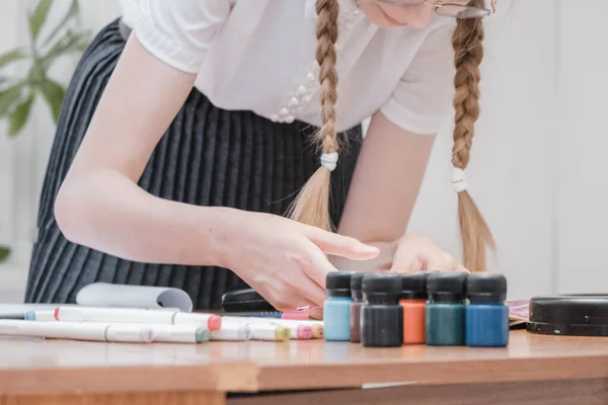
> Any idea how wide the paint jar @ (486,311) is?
3.2 cm
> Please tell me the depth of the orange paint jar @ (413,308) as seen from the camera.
109.5 cm
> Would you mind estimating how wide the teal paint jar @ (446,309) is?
3.0 cm
